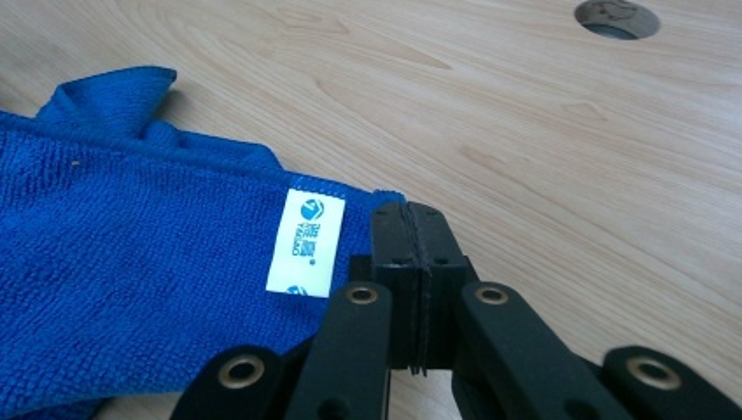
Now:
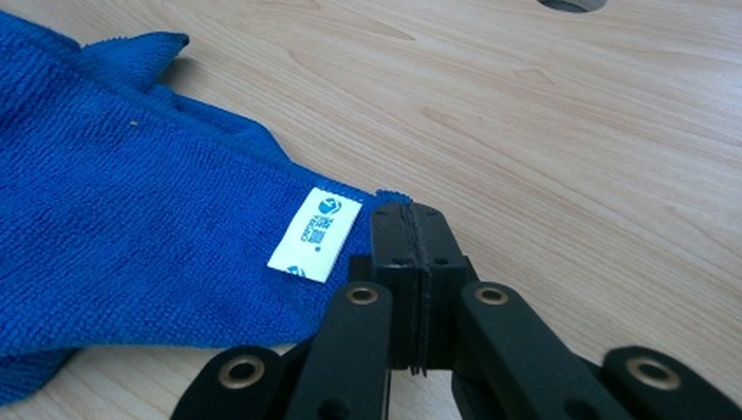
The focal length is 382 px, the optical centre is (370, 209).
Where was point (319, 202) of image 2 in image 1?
moved
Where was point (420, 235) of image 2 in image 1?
on the gripper
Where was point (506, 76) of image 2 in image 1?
[553, 111]
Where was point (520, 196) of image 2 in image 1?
[577, 255]
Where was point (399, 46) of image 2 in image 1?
[434, 76]
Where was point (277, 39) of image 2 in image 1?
[303, 66]
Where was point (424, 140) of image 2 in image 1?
[465, 185]
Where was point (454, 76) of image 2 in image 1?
[495, 110]
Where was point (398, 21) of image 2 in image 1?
[432, 48]
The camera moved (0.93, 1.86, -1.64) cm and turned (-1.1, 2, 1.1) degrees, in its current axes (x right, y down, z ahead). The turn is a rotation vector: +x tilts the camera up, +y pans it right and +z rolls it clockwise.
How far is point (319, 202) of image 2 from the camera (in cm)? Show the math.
In image 1: it moved, so can't triangulate
Estimated depth ≈ 15.5 cm
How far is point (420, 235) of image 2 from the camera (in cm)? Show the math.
In image 1: it moves with the camera, so can't triangulate
Estimated depth ≈ 9.2 cm
